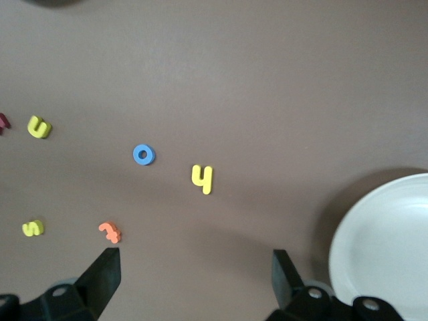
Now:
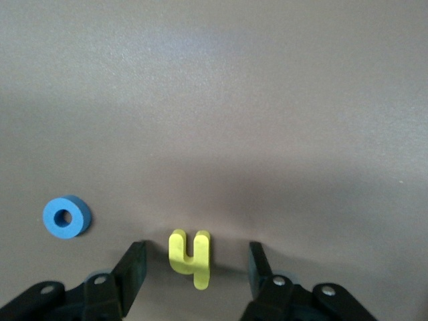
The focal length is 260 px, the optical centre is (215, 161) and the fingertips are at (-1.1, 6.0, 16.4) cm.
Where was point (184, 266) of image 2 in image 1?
[198, 182]
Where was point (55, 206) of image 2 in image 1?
[139, 148]
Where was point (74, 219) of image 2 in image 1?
[148, 155]
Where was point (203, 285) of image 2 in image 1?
[207, 192]
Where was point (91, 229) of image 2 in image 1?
[154, 161]
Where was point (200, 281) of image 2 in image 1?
[206, 190]
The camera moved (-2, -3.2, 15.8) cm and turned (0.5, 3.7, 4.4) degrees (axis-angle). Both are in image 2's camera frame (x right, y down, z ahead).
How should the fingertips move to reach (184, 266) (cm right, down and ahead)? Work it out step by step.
Match in image 1: (198, 182)
Lens distortion: small
Without the rotation = (198, 182) rotated by (-0.5, -3.7, -4.4) degrees = (183, 186)
Parallax in y = 186 - 266 = -80 px
Pixels from centre = 186 - 161 = 25 px
Depth = (focal length × move down - pixels from centre × move ahead) / parallax = (260 × (-3.2) - 25 × 15.8) / (-80) = (-832 - 395) / (-80) = -1227 / (-80) = 15.3 cm
Right of the camera = (x - centre x) × depth / focal length = (184 - 215) × 15.3 / 260 = -1.8 cm
Down from the camera = (y - centre y) × depth / focal length = (266 - 161) × 15.3 / 260 = 6.2 cm
Offset = (right, down, depth) - fingertips = (-1.8, 6.2, 15.3) - (-1.1, 6.0, 16.4) = (-0.7, 0.2, -1.1) cm
Would the fingertips close on that exact spot? yes
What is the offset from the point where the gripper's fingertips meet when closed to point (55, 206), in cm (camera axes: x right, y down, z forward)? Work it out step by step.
Match in image 1: (139, 148)
Lens distortion: small
Without the rotation = (139, 148) rotated by (-0.5, -3.7, -4.4) degrees = (120, 157)
Parallax in x = 120 - 55 = 65 px
Pixels from centre = 120 - 215 = -95 px
Depth = (focal length × move right - pixels from centre × move ahead) / parallax = (260 × (-2) - (-95) × 15.8) / 65 = (-520 - (-1501)) / 65 = 981 / 65 = 15.1 cm
Right of the camera = (x - centre x) × depth / focal length = (55 - 215) × 15.1 / 260 = -9.3 cm
Down from the camera = (y - centre y) × depth / focal length = (206 - 161) × 15.1 / 260 = 2.6 cm
Offset = (right, down, depth) - fingertips = (-9.3, 2.6, 15.1) - (-1.1, 6.0, 16.4) = (-8.2, -3.4, -1.3) cm
Would the fingertips close on that exact spot? no
